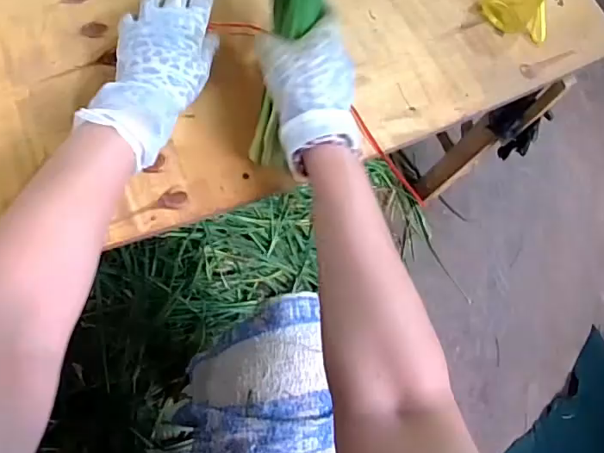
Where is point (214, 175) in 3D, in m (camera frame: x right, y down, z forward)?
(-0.077, -0.045, 0.456)

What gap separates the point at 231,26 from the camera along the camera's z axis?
52.8 centimetres

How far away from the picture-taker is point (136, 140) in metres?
0.354

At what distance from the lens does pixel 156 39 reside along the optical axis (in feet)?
1.329

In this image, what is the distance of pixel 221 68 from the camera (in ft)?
1.653

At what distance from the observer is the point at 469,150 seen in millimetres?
1104

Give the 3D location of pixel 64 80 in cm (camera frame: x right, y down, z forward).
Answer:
(-21.9, -13.6, 44.5)

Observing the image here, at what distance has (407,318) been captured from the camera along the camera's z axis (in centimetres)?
35.3

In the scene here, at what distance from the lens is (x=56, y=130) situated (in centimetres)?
42.5

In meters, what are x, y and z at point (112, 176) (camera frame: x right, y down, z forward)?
(-0.124, -0.032, 0.331)

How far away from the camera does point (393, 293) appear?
355 mm

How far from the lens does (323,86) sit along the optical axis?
0.398 m
